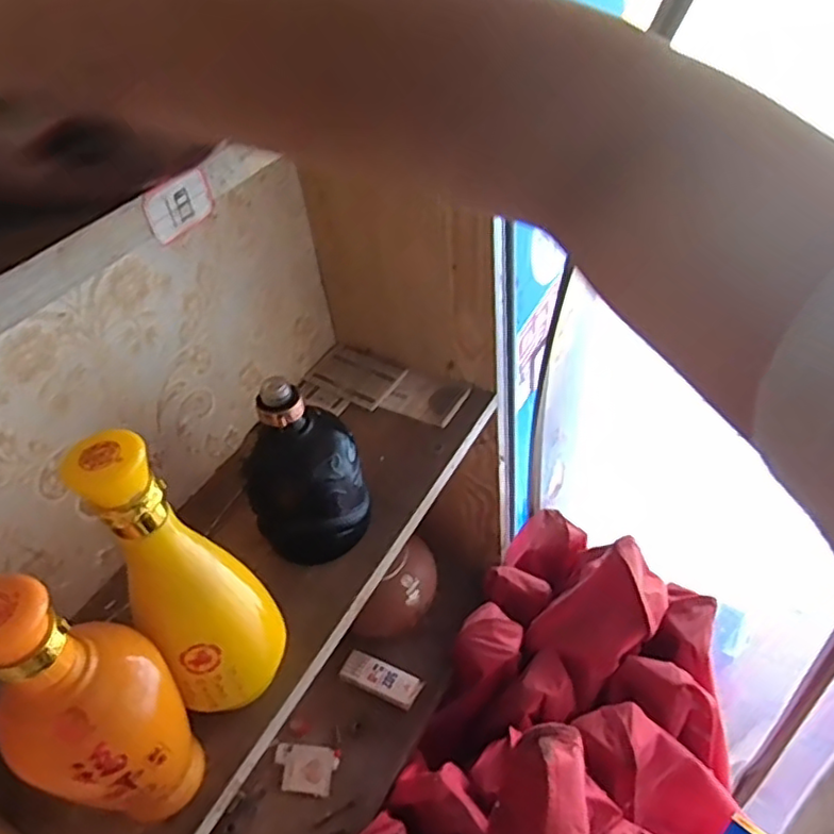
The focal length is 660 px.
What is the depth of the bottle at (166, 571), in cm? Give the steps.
Edges: (88, 436), (256, 699)
True span ≈ 20.0 cm
Span in the image = sqrt((256 - 88)^2 + (699 - 436)^2) = 312 px
Distance = focal length * true span / span in the image = 660 * 20.0 / 312 = 42.3 cm
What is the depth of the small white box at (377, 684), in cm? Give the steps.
Edges: (344, 661), (417, 697)
True span ≈ 10.6 cm
Span in the image = sqrt((417 - 344)^2 + (697 - 661)^2) = 81 px
Distance = focal length * true span / span in the image = 660 * 10.6 / 81 = 86.4 cm
